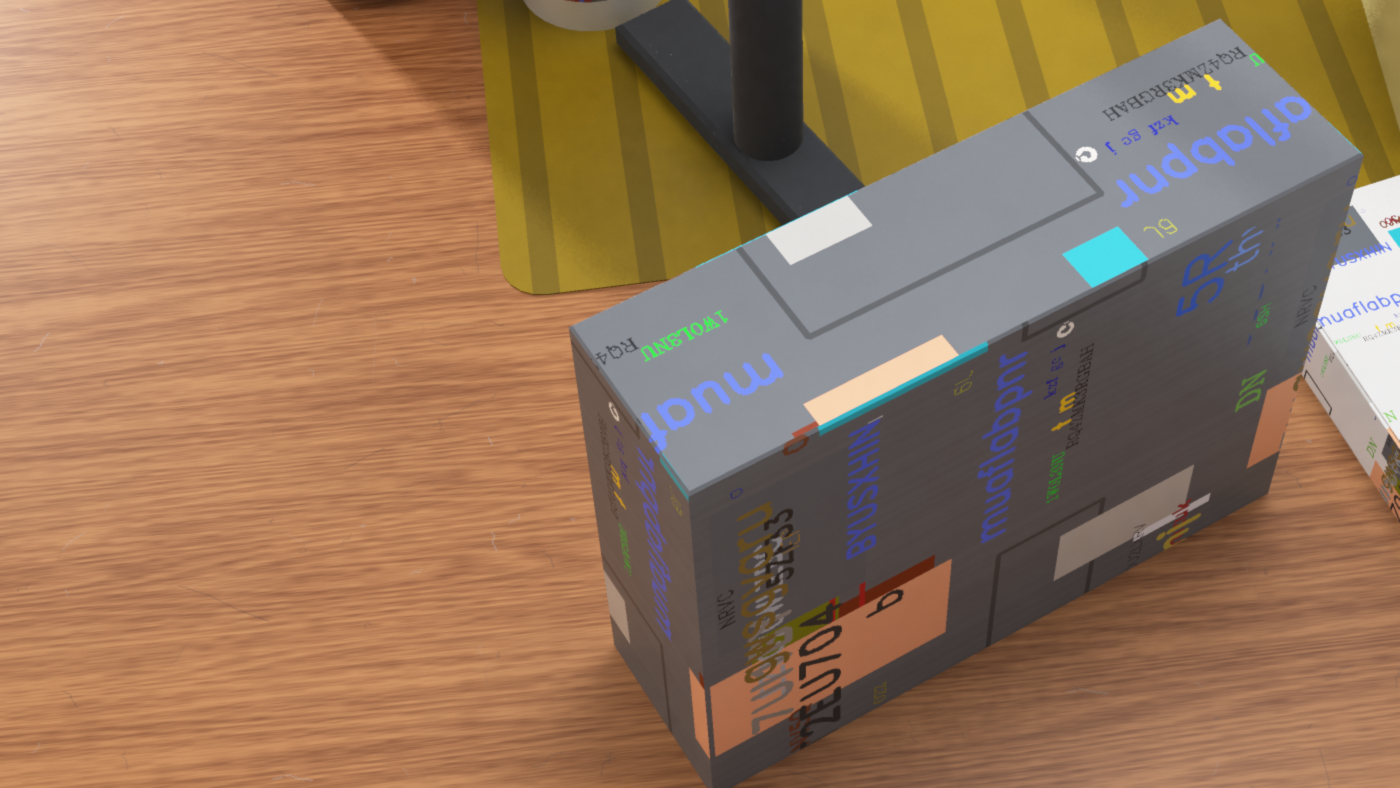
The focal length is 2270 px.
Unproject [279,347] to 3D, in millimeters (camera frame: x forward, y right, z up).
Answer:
(773, -144, 16)

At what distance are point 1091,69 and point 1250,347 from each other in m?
0.223

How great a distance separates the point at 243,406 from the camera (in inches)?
29.88

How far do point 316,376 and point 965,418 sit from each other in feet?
0.886

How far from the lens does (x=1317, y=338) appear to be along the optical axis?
72.8cm

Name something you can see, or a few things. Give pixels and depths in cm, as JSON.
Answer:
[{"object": "box", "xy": [956, 396], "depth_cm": 57.1}]

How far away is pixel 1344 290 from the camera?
2.404ft

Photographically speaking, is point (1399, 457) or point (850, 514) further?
point (1399, 457)

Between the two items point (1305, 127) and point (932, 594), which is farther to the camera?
point (932, 594)

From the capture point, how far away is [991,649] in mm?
691

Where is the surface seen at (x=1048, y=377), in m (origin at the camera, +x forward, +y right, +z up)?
(0.589, 0.091, 0.004)

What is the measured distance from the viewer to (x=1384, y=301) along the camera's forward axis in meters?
0.730

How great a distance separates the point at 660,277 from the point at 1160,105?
0.746ft

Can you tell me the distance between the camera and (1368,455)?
71.8 cm

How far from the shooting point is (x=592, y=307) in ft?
2.552

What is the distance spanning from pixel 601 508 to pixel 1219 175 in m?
0.189

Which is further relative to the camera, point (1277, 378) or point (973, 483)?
point (1277, 378)

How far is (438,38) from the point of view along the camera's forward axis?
0.859 m
